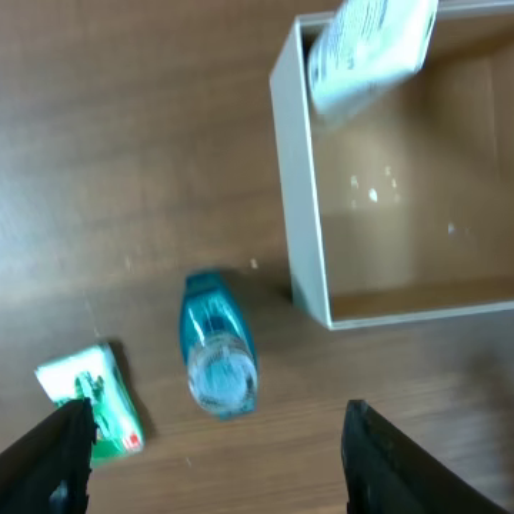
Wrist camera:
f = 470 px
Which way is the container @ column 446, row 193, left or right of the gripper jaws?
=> I'm going with right.
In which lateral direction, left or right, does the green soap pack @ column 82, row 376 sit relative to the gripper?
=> Should be left.
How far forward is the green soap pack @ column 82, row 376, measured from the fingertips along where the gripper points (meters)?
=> 0.207 m from the fingertips.
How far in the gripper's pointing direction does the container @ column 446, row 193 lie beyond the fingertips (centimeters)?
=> Roughly 29.6 cm.
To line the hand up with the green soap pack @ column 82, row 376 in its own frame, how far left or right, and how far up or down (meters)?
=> Move the gripper 0.106 m left and 0.165 m down.
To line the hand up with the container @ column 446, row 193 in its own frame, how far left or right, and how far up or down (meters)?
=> Aligning the claw with the container @ column 446, row 193 in the gripper's own frame takes 0.186 m right and 0.048 m down.
